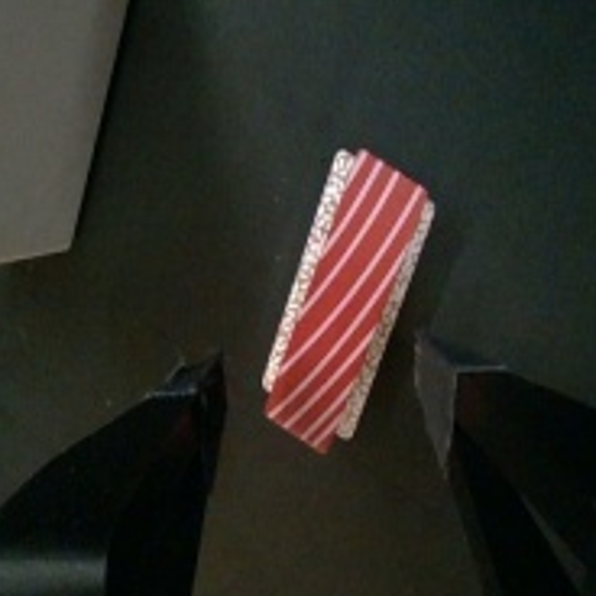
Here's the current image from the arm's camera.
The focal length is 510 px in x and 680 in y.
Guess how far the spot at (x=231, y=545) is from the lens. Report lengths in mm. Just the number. 231
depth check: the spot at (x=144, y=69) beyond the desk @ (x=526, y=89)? yes
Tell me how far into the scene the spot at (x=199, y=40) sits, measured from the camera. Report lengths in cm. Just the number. 22
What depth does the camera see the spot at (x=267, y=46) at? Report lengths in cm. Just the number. 21
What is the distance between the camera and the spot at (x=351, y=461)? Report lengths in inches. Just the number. 8
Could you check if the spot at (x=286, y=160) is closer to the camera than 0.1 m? no
